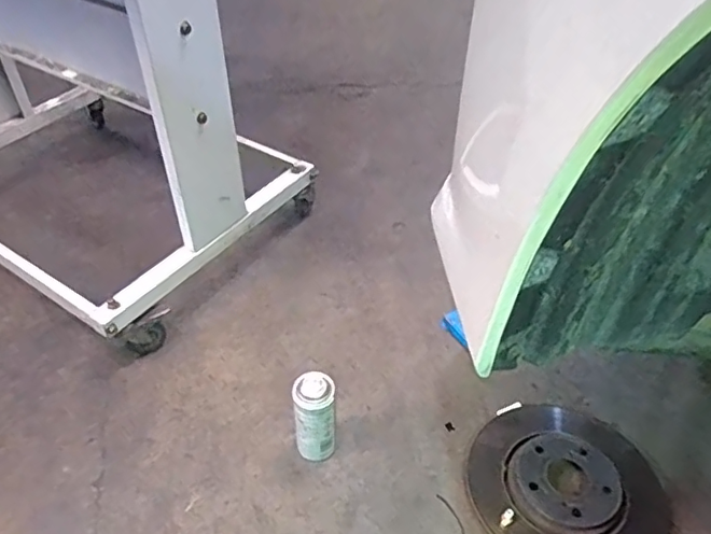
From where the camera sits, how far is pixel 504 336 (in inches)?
21.37

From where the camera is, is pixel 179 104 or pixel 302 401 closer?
pixel 302 401

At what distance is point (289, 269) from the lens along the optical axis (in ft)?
4.372

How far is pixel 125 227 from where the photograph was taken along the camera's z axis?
1412mm

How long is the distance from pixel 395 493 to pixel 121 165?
1.115 metres

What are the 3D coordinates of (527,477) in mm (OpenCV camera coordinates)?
(263, 323, 922)

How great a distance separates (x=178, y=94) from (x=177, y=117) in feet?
0.137

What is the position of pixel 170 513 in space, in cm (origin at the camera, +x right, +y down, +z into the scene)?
(-28.7, 38.2, 90.2)

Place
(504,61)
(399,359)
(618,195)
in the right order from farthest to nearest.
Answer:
(399,359) > (504,61) > (618,195)

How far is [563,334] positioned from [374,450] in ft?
1.650

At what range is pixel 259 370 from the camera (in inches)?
43.54

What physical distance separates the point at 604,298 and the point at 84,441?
86.0cm

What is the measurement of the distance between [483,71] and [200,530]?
745mm

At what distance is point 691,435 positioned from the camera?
1068 mm

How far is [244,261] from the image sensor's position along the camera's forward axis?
1333 millimetres

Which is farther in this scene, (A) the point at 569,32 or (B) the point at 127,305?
(B) the point at 127,305

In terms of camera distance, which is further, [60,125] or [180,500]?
[60,125]

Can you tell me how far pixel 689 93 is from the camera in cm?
37.7

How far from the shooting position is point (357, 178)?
1579mm

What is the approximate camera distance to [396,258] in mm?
1364

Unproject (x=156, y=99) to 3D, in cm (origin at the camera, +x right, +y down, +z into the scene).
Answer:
(-32.7, -27.5, 98.9)

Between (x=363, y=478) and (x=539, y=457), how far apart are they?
0.276 m

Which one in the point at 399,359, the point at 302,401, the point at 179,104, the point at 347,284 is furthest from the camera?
the point at 347,284
